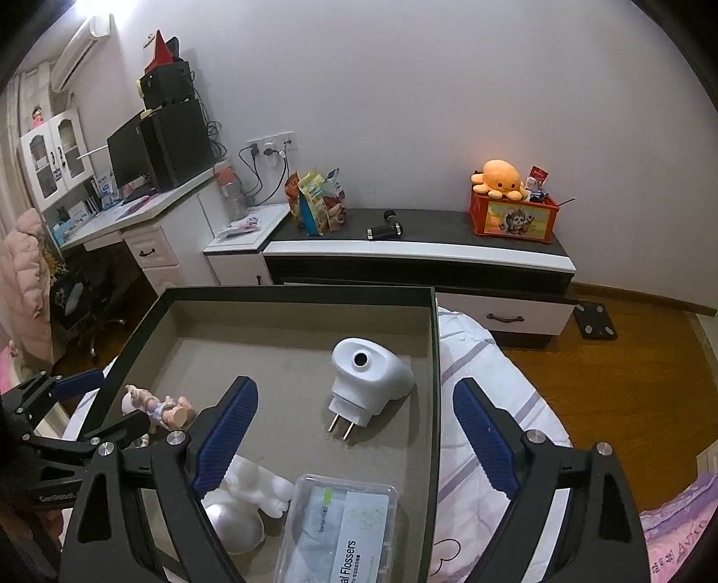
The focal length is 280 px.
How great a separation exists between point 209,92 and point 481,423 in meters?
1.50

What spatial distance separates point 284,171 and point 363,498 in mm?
1246

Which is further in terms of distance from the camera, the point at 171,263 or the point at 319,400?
the point at 171,263

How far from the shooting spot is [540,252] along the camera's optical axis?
0.83m

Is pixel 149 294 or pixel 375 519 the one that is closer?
pixel 375 519

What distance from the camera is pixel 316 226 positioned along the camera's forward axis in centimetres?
102.0

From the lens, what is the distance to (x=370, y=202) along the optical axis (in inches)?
45.87

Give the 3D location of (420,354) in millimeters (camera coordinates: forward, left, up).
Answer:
(225, -56, -39)

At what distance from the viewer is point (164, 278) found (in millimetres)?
1004

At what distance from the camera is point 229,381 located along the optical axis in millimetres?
230

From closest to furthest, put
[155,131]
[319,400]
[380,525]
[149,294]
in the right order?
[380,525]
[319,400]
[155,131]
[149,294]

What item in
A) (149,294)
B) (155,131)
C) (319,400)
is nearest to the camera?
(319,400)

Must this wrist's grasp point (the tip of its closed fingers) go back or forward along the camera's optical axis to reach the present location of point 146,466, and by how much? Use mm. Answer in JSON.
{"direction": "back", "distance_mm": 76}

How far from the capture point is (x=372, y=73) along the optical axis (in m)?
0.77

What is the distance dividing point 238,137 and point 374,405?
52.89 inches

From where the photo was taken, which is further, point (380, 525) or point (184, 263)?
point (184, 263)

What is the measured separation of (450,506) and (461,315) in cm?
18.7

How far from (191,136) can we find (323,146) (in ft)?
1.98

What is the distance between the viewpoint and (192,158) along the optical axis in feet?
3.08

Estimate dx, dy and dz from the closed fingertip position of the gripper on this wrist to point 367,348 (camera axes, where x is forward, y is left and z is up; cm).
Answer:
(4.3, -0.8, 1.1)

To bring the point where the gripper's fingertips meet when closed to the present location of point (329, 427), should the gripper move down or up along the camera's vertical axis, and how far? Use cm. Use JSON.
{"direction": "down", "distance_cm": 5.2}

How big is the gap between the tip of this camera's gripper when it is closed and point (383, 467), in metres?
0.08

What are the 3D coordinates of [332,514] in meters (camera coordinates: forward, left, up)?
(0.120, 0.011, -0.113)

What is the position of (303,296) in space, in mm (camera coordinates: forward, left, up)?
(235, 43, 10)

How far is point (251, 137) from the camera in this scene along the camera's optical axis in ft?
3.39

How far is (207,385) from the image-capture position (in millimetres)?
228

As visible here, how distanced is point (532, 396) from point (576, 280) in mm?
1449
